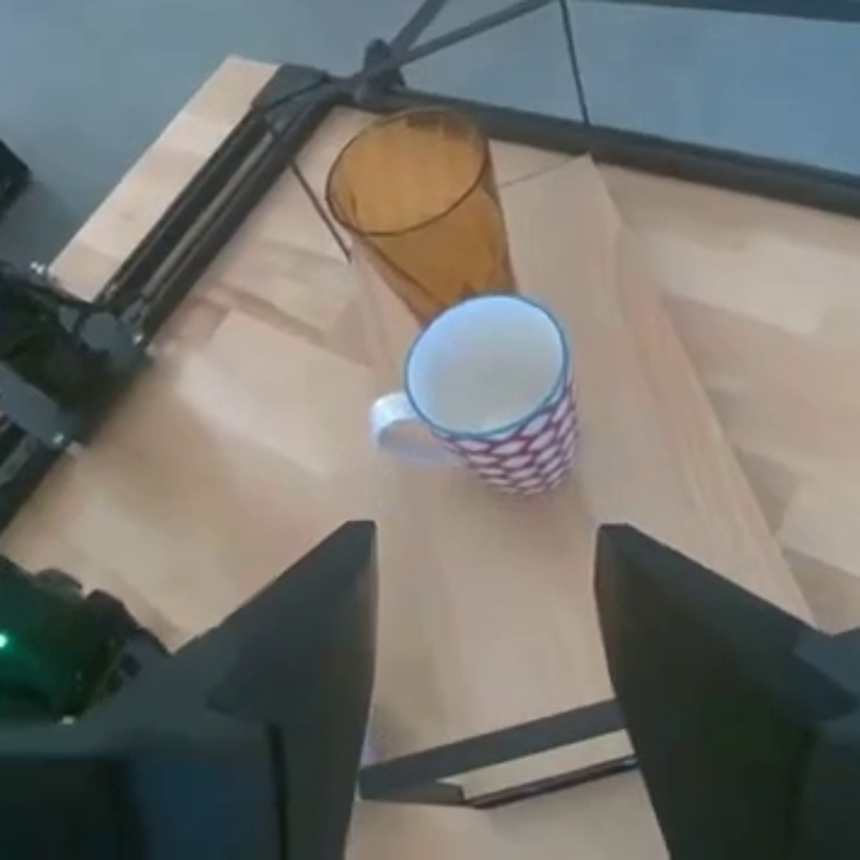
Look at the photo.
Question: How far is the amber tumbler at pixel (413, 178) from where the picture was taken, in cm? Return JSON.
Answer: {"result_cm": 44}

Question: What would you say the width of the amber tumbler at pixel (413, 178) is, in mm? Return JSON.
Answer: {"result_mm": 75}

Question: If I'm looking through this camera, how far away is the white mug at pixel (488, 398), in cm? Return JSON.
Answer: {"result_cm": 41}

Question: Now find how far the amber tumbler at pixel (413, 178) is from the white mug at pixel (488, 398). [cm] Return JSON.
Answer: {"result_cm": 14}

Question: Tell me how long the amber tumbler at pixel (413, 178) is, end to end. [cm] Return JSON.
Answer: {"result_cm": 11}

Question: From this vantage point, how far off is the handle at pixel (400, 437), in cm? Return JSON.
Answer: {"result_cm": 42}

